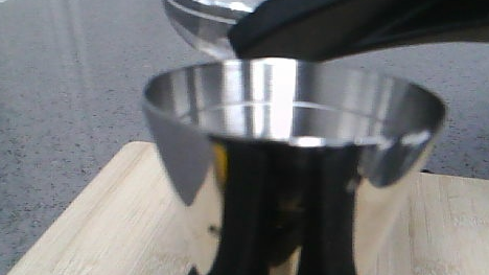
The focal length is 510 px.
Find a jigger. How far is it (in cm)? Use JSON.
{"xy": [293, 157], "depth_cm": 6.1}
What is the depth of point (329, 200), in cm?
6.7
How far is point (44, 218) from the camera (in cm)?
29.5
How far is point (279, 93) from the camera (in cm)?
10.3
